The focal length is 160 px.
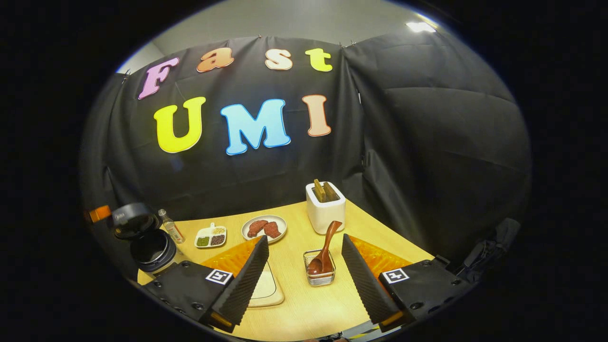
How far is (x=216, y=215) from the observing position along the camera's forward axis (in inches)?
33.30

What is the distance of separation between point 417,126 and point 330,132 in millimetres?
599

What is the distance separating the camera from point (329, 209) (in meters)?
0.53

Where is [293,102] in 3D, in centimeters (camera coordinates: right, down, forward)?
(-6.5, -51.5, 86.3)

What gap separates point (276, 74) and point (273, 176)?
0.76 m

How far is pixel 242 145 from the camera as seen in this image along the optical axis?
2.660ft

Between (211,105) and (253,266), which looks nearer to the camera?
(253,266)

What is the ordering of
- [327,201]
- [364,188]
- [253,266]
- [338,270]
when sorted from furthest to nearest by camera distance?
[364,188]
[327,201]
[338,270]
[253,266]

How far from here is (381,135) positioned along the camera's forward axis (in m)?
0.94

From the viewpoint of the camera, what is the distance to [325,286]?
1.044 ft

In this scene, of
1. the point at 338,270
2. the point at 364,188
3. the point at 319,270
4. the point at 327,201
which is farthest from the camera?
the point at 364,188

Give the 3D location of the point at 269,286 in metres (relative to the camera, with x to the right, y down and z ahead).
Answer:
(-0.102, 0.376, 0.322)

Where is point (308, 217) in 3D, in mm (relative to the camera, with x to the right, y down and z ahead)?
(20, 241, 729)

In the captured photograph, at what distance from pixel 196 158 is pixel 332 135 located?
91.4cm

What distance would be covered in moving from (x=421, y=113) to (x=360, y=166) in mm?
650

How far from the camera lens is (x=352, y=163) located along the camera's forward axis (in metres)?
1.10

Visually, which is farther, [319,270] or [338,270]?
[338,270]

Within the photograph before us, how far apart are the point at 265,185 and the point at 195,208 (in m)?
0.51

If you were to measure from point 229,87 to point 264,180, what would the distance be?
2.307 feet

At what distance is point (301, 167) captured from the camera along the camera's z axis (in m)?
1.02

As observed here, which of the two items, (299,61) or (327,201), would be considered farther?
(299,61)

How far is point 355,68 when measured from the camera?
87.2 cm

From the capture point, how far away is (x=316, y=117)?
3.088 feet
